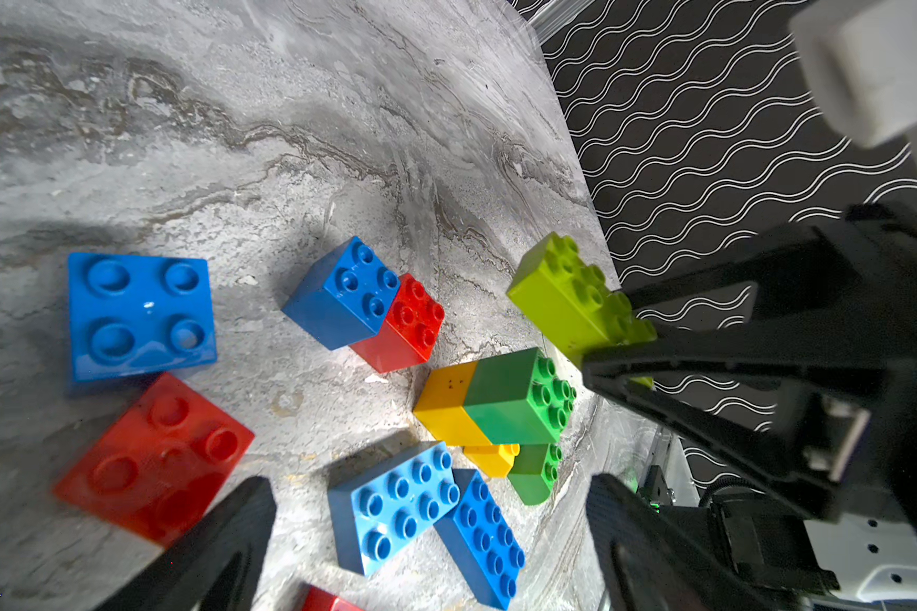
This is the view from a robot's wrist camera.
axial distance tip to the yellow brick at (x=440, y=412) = 9 cm
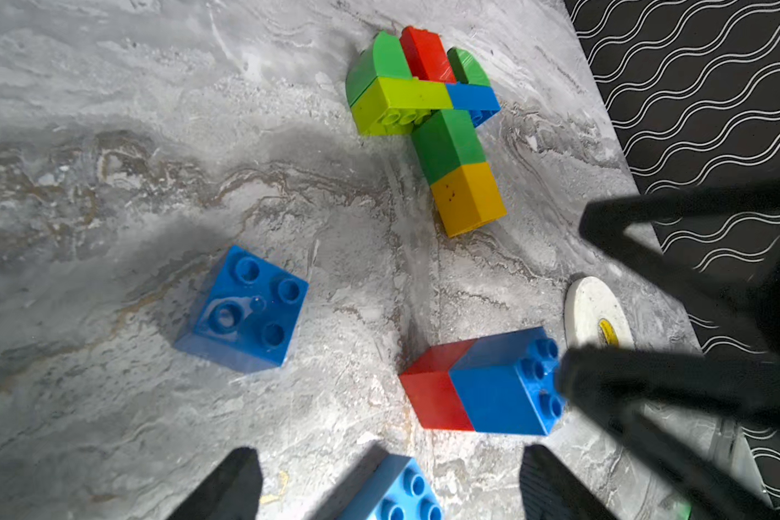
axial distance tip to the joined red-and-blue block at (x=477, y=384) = 6 cm
